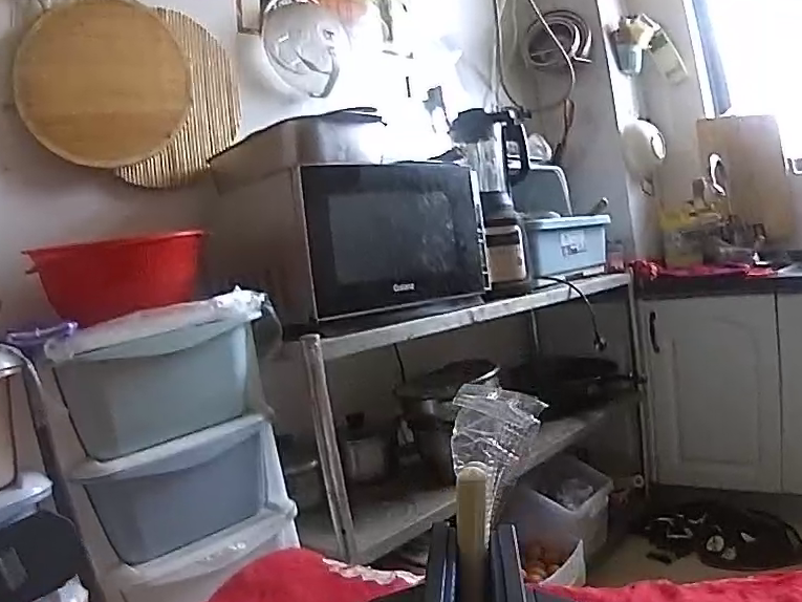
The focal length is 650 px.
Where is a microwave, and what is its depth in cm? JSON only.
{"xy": [340, 243], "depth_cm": 102.9}
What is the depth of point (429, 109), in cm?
172.8
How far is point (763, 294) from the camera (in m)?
1.645
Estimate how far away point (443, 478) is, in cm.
134.9
